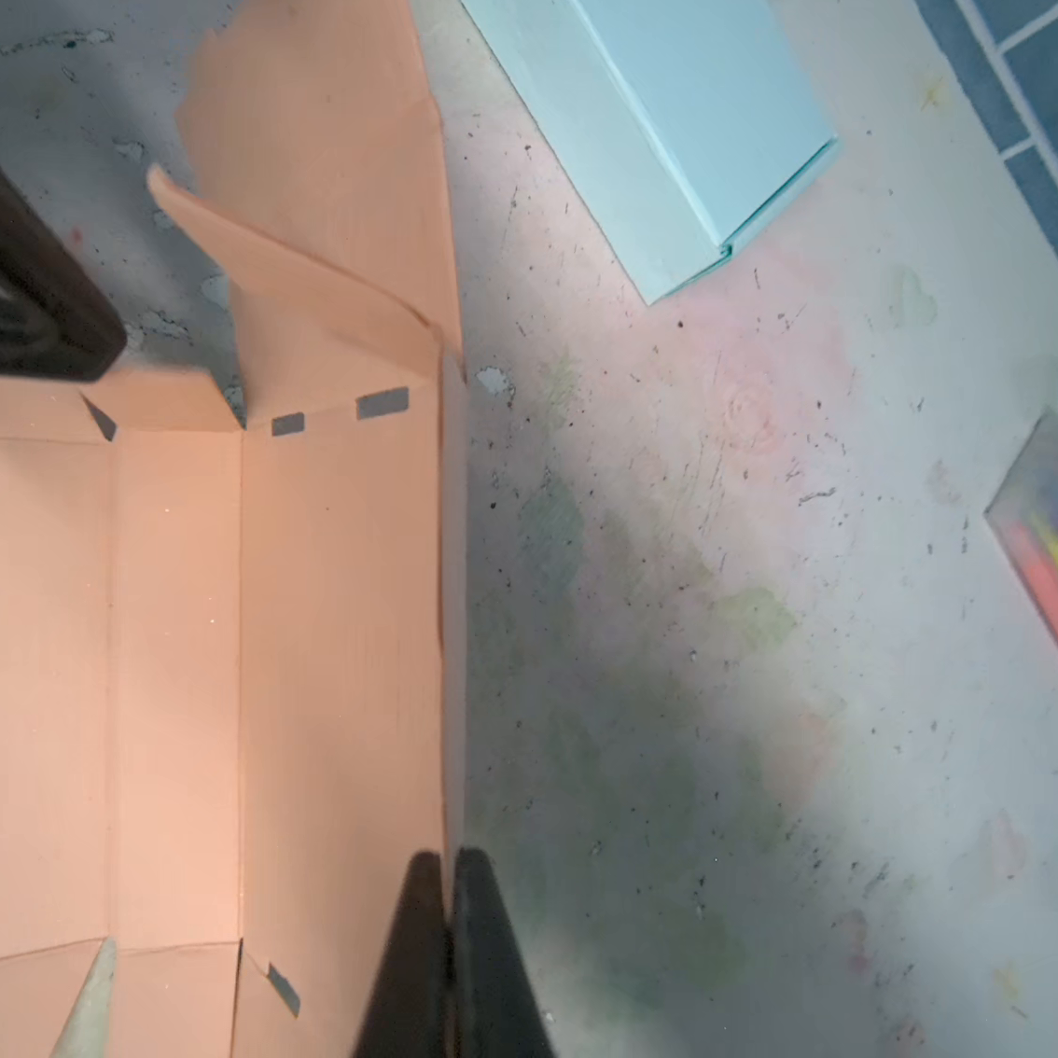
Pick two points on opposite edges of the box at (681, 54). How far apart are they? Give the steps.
True size ≈ 11.2 cm
Opposite edges: (546, 137), (766, 3)
Apparent size = √((766 - 546)² + (137 - 3)²) = 258 px
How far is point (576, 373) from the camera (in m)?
0.28
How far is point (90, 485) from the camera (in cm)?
18.8
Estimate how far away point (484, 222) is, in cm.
26.4
